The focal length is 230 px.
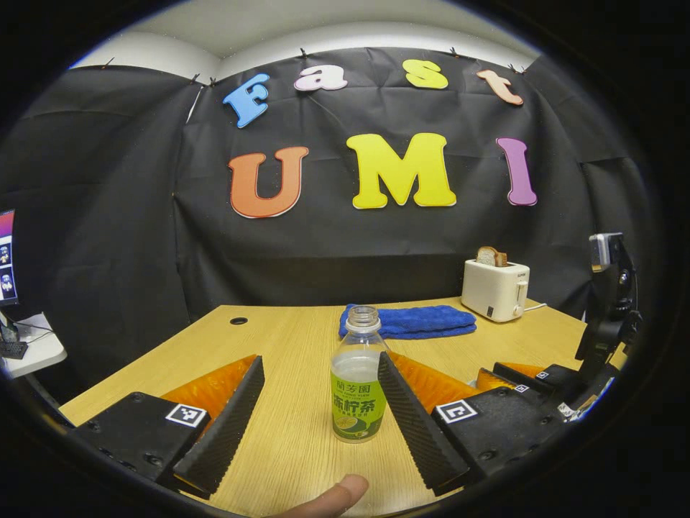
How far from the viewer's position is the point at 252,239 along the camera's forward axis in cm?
66.3

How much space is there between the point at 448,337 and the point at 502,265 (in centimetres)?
29.1

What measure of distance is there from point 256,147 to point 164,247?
0.507 metres

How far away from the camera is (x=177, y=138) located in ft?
2.012

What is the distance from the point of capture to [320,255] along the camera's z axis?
0.668m

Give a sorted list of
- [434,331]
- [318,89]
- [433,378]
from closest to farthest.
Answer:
[433,378], [434,331], [318,89]

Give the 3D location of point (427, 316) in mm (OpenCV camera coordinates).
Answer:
(193, 147, 493)

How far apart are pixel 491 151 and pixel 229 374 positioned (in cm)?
97.1

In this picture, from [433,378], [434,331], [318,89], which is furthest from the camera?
[318,89]

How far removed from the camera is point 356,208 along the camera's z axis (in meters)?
0.659

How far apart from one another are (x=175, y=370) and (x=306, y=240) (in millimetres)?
515

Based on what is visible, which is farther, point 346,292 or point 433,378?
point 346,292

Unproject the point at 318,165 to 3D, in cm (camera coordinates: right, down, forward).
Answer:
(-7.6, -32.8, 64.9)

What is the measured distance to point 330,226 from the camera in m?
0.662

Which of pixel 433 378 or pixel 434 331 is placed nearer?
pixel 433 378

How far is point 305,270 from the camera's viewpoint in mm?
680

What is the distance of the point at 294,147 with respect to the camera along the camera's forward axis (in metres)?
0.647

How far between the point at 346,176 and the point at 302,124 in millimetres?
269

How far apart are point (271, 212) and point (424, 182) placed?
48.3cm

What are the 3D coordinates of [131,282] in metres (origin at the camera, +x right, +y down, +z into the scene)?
(-0.662, 0.080, 0.483)

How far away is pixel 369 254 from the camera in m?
0.667

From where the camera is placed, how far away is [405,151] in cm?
63.5

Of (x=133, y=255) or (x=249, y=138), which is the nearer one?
(x=133, y=255)
